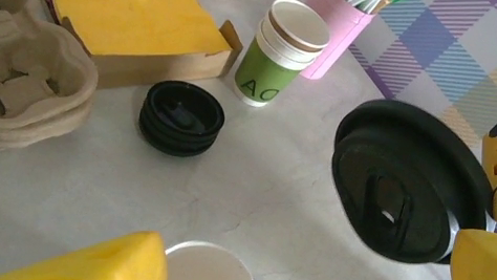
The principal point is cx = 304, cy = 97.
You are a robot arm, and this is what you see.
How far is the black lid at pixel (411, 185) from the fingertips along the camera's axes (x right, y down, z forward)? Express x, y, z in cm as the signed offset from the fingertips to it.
(4.5, 0.2, 8.4)
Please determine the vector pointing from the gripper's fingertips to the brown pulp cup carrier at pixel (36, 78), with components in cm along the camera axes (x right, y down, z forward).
(-25.7, -5.4, 29.6)
